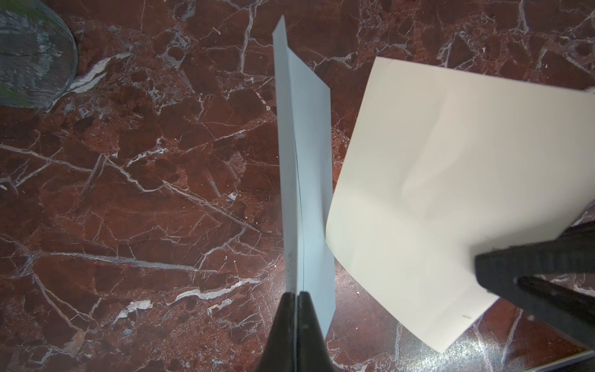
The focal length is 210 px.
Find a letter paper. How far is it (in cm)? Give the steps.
Location: (450, 176)
Edge pixels: (437, 350), (483, 75)
Apparent size = sqrt((483 - 437)^2 + (350 - 75)^2) = 279 px
Real size ≈ 15.1 cm
Depth = focal length * real size / apparent size = 210 * 15.1 / 279 = 11.4 cm
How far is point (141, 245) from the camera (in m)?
0.274
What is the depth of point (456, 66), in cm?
30.0
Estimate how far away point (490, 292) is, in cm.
10.3
